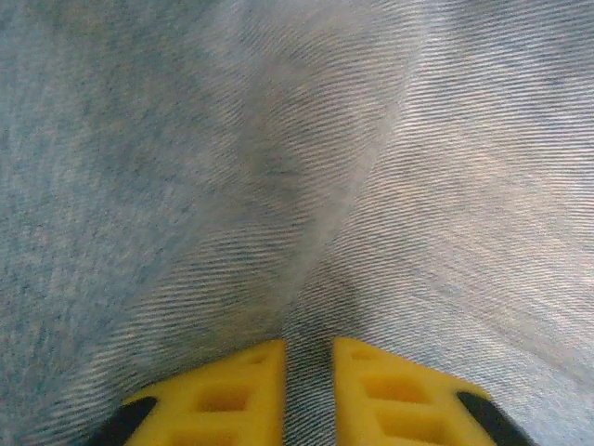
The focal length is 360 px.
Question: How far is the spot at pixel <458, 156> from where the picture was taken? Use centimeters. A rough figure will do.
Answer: Roughly 10 cm.

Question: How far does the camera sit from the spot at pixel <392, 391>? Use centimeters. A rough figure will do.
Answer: Roughly 7 cm.

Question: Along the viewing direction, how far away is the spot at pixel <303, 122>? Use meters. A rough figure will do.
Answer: Roughly 0.10 m.

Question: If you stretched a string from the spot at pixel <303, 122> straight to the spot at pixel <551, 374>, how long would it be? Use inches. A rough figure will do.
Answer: Roughly 5 in.

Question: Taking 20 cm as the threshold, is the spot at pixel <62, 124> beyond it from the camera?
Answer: No.

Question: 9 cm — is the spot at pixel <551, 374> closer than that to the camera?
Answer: No.

